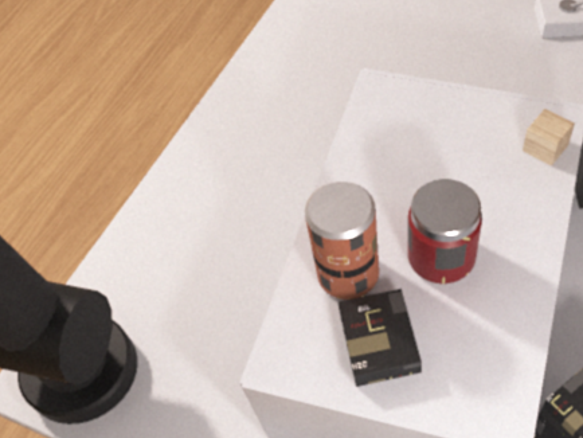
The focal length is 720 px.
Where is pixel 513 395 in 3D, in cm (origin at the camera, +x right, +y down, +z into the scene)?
(21.2, 16.9, 65.9)

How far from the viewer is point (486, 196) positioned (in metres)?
0.795

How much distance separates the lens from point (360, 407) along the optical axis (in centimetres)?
67.4

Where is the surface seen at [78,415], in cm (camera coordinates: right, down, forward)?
(-25.0, 23.4, 86.7)

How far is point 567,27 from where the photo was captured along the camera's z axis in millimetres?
1147

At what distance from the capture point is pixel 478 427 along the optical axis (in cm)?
64.6

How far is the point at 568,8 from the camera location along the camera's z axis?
1149mm

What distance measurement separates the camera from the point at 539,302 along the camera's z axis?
2.332 feet

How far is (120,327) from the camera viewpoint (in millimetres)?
923

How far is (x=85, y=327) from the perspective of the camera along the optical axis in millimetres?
804

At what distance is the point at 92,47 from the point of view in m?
2.610

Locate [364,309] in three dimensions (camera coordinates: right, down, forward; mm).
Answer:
(73, 90, 704)
